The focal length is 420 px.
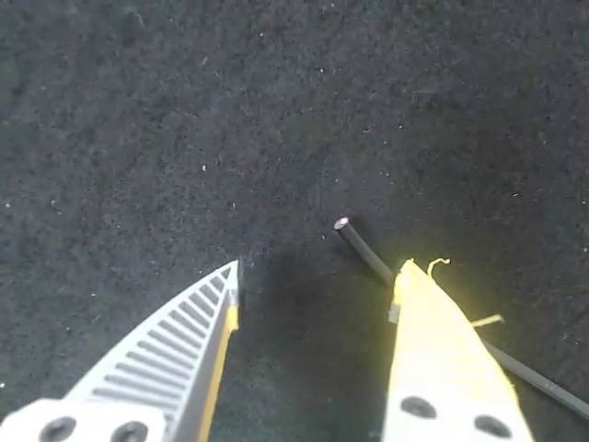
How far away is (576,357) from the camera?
0.16 meters

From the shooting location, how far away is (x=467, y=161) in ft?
0.50

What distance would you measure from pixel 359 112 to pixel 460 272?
68 mm

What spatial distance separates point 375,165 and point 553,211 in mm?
70

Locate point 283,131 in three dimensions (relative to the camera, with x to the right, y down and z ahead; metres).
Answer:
(0.000, -0.029, 0.146)

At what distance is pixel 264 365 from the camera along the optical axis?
148 millimetres

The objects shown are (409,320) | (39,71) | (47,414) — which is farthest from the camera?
(39,71)

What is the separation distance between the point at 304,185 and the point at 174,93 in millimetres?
54

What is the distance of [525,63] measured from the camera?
0.15m

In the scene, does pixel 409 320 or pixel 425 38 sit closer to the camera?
pixel 409 320

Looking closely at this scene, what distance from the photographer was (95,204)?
141mm

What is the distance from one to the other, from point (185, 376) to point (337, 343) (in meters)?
0.08

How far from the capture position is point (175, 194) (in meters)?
0.14

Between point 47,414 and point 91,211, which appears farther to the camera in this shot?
point 91,211

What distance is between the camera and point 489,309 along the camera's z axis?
15.4cm

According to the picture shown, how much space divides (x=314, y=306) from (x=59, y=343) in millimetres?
88

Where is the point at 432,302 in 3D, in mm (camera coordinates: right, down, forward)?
(38, 22, 108)

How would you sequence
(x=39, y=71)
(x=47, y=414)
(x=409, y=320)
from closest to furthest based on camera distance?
(x=47, y=414) < (x=409, y=320) < (x=39, y=71)

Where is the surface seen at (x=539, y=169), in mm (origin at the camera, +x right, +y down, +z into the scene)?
(94, -17, 155)

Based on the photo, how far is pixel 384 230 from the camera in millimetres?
150

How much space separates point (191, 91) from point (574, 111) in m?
0.14

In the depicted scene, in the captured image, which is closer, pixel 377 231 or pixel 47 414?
pixel 47 414

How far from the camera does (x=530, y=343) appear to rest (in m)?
0.16
